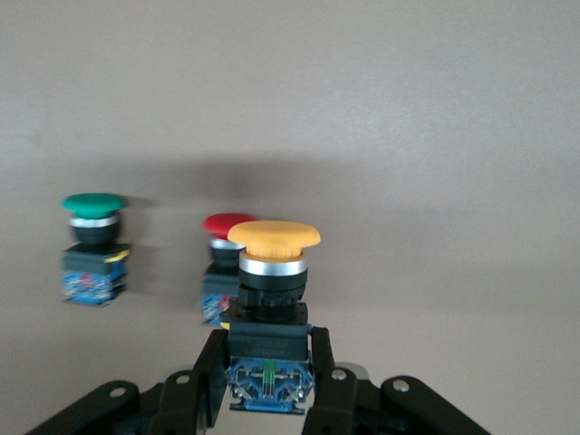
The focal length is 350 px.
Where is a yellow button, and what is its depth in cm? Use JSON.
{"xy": [278, 240], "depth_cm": 13.8}
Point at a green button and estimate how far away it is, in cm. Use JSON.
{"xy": [89, 206], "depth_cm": 24.2}
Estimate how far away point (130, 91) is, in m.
0.250
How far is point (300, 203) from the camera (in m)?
0.261
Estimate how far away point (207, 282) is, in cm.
24.7
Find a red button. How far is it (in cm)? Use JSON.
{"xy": [218, 224], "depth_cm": 24.1}
